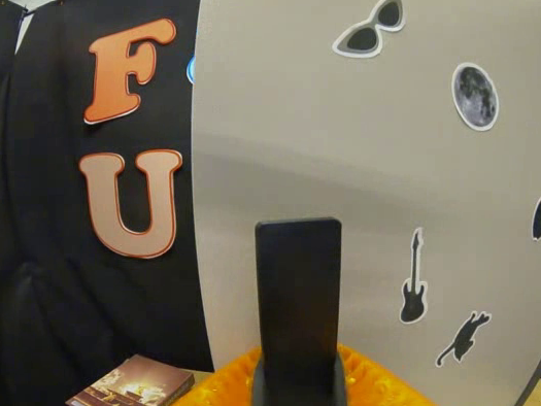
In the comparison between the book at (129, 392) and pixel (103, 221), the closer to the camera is the book at (129, 392).
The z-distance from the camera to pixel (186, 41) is 70 centimeters.
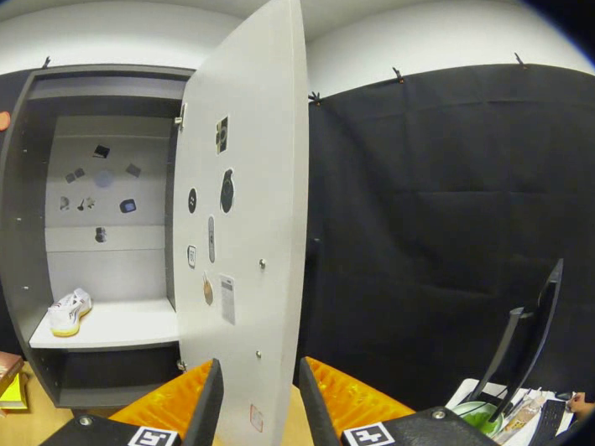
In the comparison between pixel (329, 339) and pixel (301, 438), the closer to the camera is pixel (301, 438).
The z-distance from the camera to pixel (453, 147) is 80 centimeters.
